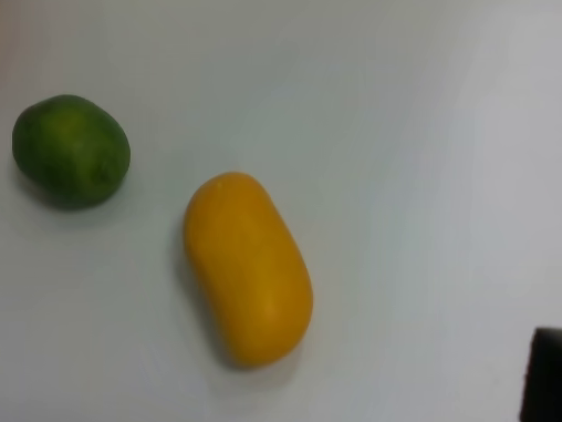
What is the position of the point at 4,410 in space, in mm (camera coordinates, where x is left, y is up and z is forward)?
(120, -87, 291)

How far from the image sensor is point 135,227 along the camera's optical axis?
0.347 meters

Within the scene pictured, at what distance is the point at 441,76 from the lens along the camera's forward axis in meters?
0.413

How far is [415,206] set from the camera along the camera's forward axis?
0.362 m

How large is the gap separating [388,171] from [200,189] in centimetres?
11.2

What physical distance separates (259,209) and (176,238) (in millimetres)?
62

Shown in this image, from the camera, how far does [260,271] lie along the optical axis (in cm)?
28.6

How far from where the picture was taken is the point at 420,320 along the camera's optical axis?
1.087ft

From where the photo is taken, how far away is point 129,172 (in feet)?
1.180

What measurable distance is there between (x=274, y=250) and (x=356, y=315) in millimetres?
63

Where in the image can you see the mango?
(247,267)

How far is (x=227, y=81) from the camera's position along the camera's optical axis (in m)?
0.398

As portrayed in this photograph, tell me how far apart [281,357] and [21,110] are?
0.205 m

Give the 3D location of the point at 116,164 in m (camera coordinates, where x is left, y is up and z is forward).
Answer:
(0.078, 0.022, 0.319)

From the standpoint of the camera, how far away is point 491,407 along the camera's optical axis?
314mm
